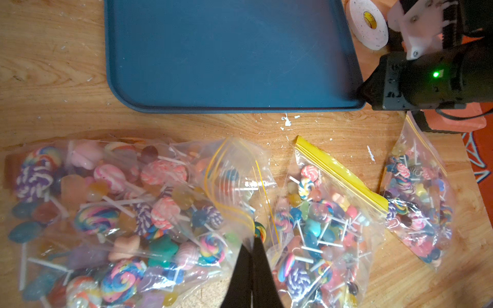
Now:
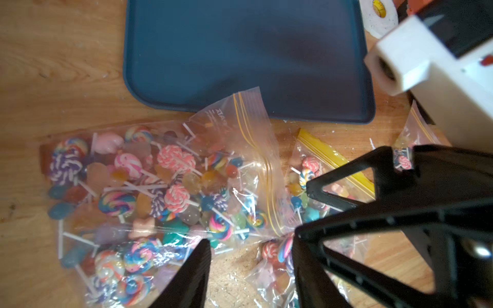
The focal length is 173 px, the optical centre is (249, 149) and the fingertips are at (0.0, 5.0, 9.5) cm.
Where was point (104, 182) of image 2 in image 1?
[81, 197]
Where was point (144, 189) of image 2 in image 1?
[129, 204]
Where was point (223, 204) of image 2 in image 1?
[218, 216]
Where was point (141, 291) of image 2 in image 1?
out of view
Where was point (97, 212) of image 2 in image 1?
[72, 231]
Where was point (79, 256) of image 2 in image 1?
[46, 285]
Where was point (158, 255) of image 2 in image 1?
[143, 280]
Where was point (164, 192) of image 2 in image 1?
[151, 207]
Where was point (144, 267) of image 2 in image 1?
[126, 295]
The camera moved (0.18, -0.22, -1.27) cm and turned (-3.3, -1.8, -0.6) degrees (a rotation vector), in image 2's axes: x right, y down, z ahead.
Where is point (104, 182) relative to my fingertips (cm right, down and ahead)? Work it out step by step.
Match in image 1: (81, 197)
Lens distortion: small
Without the rotation = (81, 197) rotated by (3.3, 1.8, 0.6) degrees = (93, 184)
Shift in x = 93 - 104 = -11 px
Pixels from centre = 93 - 249 = -156 px
Depth = (focal length · move right - pixels from centre · move ahead) / shift = (173 · 0.18 - (-156) · (-1.27)) / (-11) = (31.14 - 198.12) / (-11) = -166.98 / (-11) = 15.2 cm
Right of the camera = (x - centre x) · depth / focal length = (104 - 249) · 15.2 / 173 = -12.7 cm
Down from the camera = (y - centre y) · depth / focal length = (182 - 149) · 15.2 / 173 = 2.9 cm
From the fingertips = (right, down, depth) - fingertips = (-12.7, 2.9, 15.2) - (0.0, 5.0, 9.5) = (-12.7, -2.1, 5.7) cm
Would the fingertips close on that exact spot? no
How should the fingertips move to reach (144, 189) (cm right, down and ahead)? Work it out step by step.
Match in image 1: (129, 204)
Lens distortion: small
Without the rotation = (129, 204) rotated by (3.3, 1.8, 0.6) degrees = (138, 191)
Shift in x = 138 - 144 = -6 px, too small to triangulate
Depth by eye ≈ 16.6 cm
Right of the camera = (x - centre x) · depth / focal length = (144 - 249) · 16.6 / 173 = -10.1 cm
Down from the camera = (y - centre y) · depth / focal length = (189 - 149) · 16.6 / 173 = 3.8 cm
From the fingertips = (right, down, depth) - fingertips = (-10.1, 3.8, 16.6) - (0.0, 5.0, 9.5) = (-10.1, -1.2, 7.1) cm
Would the fingertips close on that exact spot? no
